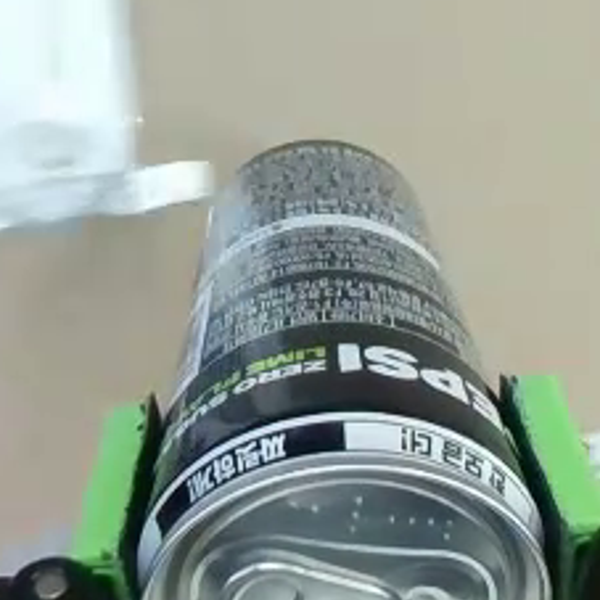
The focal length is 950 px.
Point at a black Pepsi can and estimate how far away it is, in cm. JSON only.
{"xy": [321, 310], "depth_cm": 13.6}
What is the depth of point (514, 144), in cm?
46.6
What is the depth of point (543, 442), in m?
0.123
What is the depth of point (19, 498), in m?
0.423
